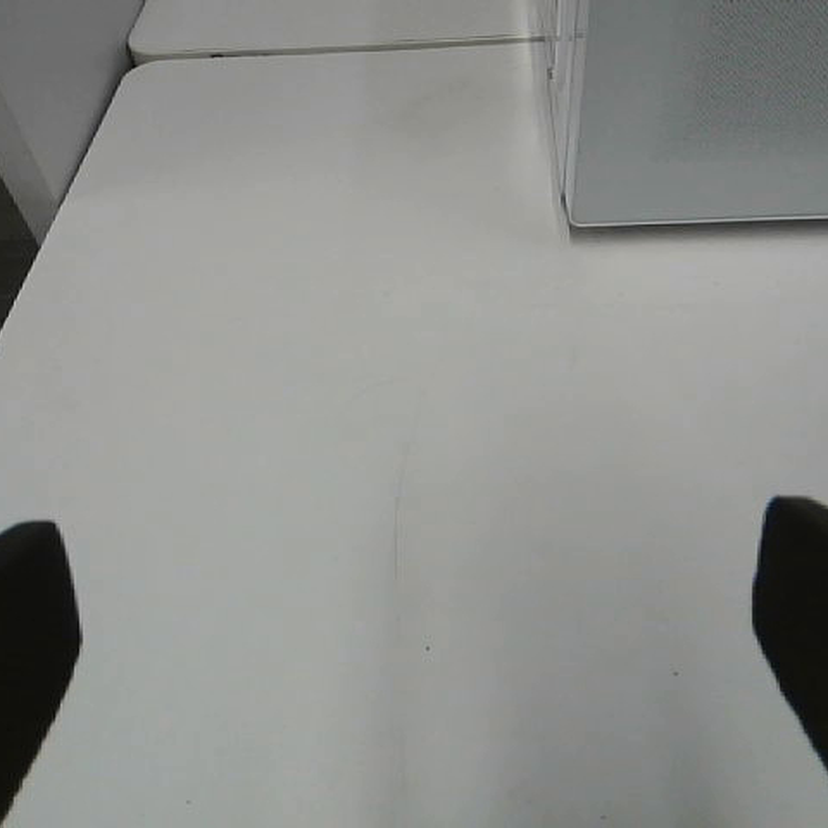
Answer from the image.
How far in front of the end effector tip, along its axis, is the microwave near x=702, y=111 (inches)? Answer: 14.9 inches.
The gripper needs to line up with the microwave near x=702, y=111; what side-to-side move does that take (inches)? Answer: 6.3 inches to the right.
